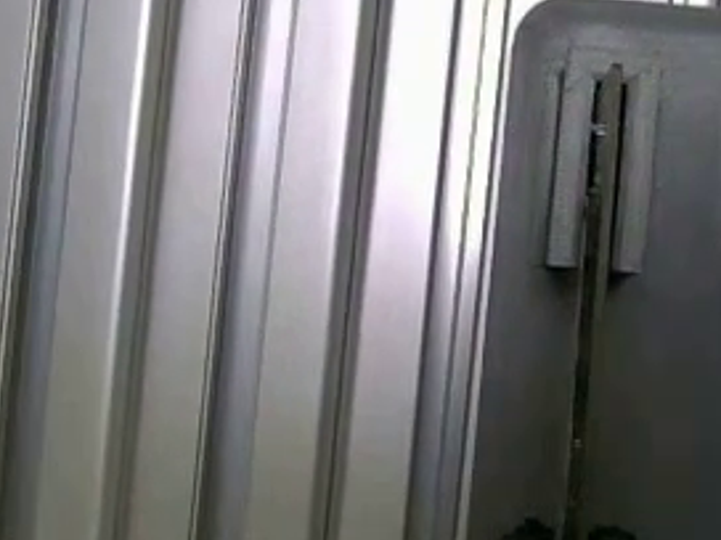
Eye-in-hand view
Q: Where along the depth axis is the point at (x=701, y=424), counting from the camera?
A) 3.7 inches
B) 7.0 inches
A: B
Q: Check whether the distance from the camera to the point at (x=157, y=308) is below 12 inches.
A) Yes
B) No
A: A
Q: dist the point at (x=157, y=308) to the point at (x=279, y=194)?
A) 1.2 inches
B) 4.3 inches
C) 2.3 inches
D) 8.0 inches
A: A
